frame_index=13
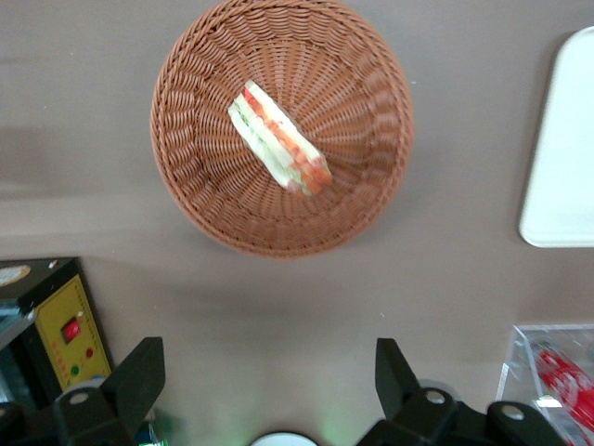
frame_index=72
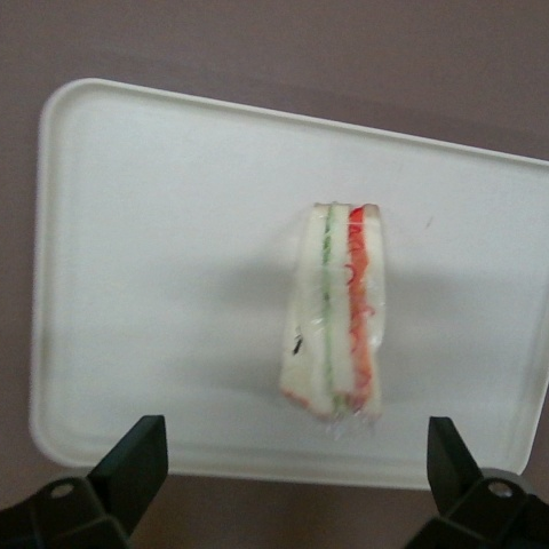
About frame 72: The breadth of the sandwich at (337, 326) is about 0.066 m.
